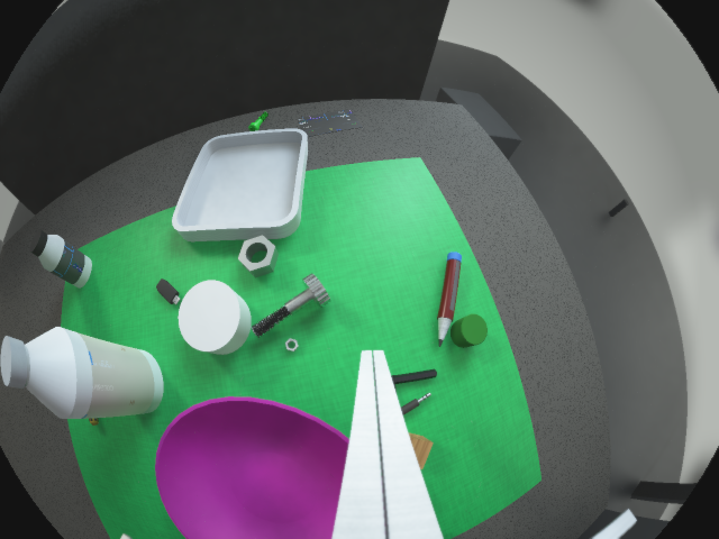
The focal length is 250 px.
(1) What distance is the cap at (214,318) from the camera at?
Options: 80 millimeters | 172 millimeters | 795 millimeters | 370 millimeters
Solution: 172 millimeters
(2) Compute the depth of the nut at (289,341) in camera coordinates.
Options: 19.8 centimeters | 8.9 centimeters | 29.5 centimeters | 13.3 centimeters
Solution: 19.8 centimeters
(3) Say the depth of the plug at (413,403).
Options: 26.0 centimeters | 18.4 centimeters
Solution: 18.4 centimeters
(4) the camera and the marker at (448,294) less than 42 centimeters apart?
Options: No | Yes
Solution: Yes
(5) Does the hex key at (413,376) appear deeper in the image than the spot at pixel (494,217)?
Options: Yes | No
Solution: No
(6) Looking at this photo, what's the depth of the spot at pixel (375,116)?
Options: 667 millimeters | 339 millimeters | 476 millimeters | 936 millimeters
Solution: 339 millimeters
